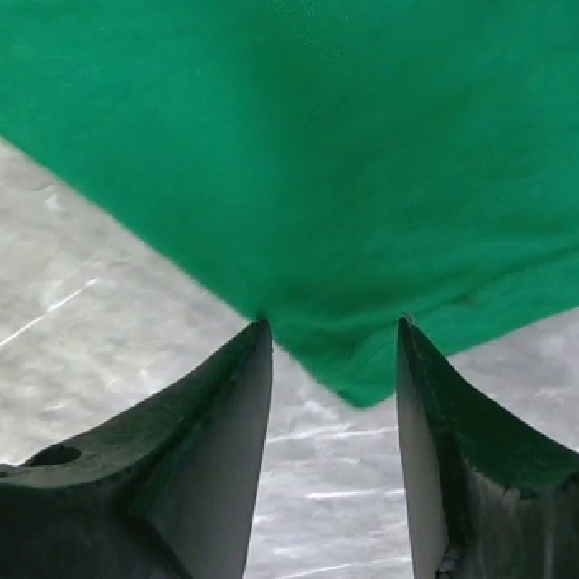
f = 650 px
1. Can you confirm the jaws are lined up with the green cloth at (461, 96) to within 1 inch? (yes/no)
No
